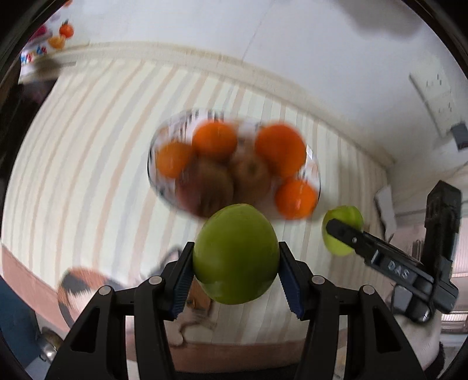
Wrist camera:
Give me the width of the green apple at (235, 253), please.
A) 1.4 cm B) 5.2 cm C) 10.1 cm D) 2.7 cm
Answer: B)
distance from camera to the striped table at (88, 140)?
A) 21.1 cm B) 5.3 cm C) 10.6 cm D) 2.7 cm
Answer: A)
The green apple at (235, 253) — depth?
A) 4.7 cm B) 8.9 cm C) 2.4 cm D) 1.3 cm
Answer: B)
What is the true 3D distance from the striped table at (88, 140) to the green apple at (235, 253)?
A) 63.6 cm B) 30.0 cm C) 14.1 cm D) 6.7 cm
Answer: B)
